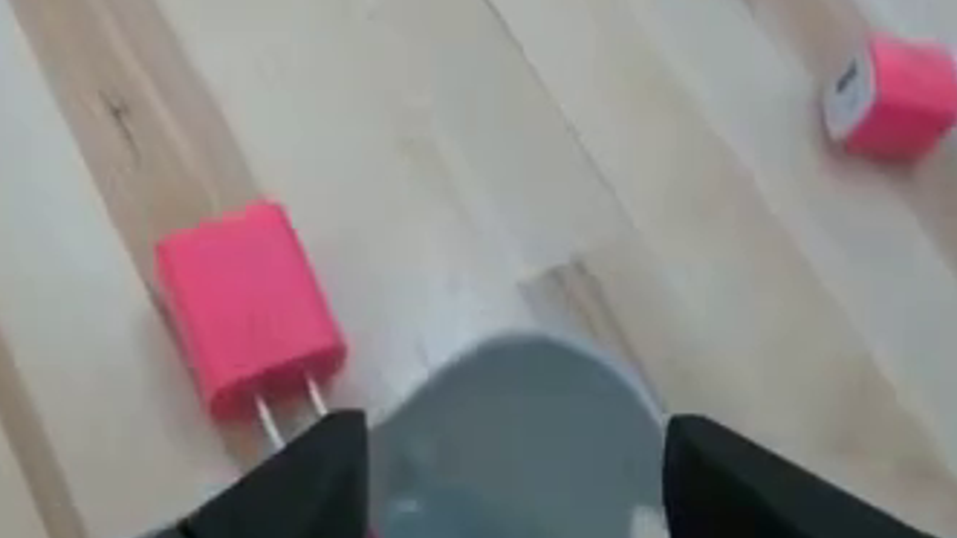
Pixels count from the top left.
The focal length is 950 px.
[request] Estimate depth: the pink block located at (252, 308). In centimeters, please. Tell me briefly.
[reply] From the viewpoint of this photo, the pink block located at (252, 308) is 21 cm away.
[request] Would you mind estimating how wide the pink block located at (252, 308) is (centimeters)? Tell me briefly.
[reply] Edge to edge, the pink block located at (252, 308) spans 3 cm.
